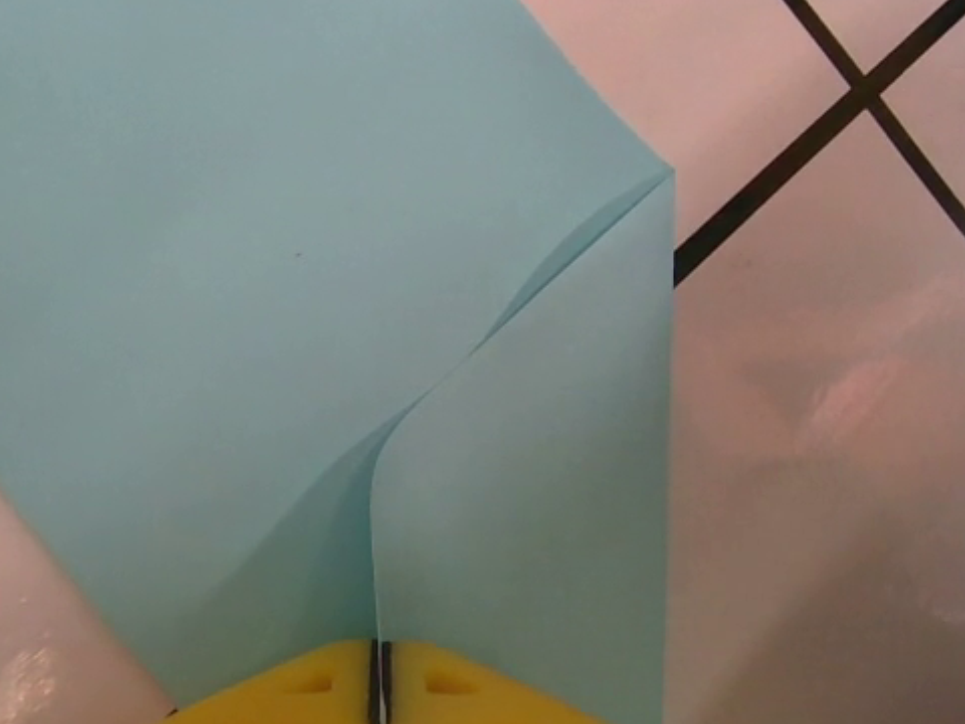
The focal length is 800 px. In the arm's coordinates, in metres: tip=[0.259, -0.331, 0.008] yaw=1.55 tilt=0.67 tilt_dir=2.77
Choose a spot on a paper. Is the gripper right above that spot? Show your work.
Paper: pixel (177, 188)
Spot straight below the gripper: (375, 681)
Error right in the picture: about -0.026 m
Error up in the picture: about 0.060 m
Picture right, in the arm's axes = (cos(yaw), sin(yaw)) = (cos(1.55), sin(1.55)) = (0.021, 1.000)
Picture up, in the arm's axes = (-sin(yaw), cos(yaw)) = (-1.000, 0.021)
Move = error right * picture right + error up * picture up = -0.026 * (0.021, 1.000) + 0.060 * (-1.000, 0.021) = (-0.061, -0.025) m
New position = tip + move = (0.259, -0.331) + (-0.061, -0.025) = (0.198, -0.356) m
Length of the move = sqrt((-0.061)^2 + (-0.025)^2) = 0.066 m
Lined up (within 0.02 m)? 0.066 >= 0.02, so no
